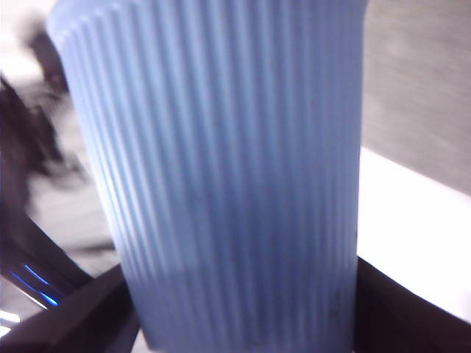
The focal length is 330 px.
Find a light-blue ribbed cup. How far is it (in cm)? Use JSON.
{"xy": [218, 106], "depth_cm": 6.2}
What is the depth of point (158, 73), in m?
0.060
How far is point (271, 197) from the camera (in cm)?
6.8
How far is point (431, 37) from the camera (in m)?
0.234
